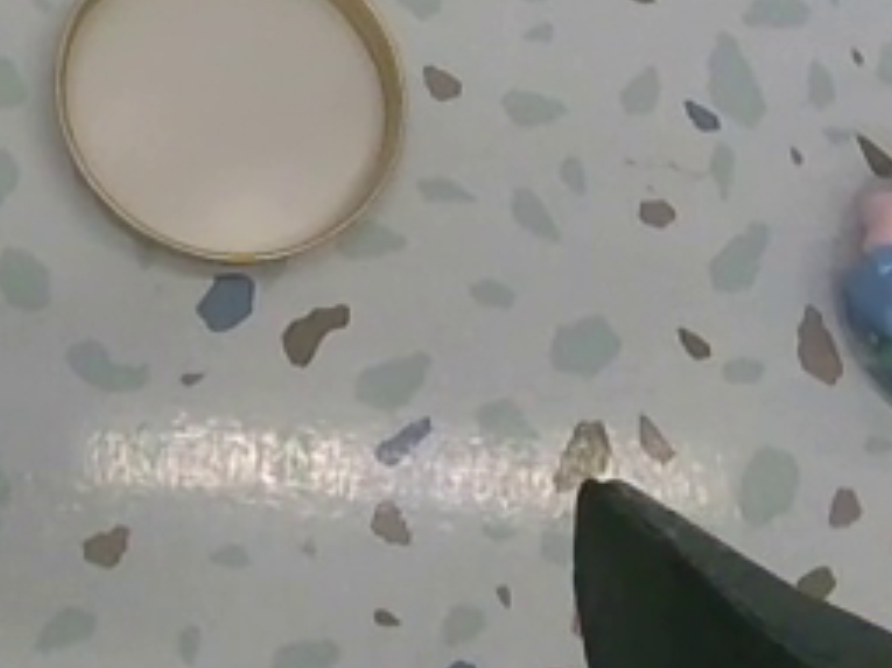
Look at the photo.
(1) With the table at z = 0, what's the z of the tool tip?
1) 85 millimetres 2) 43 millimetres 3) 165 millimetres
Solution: 3
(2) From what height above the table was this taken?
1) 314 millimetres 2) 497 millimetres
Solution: 1
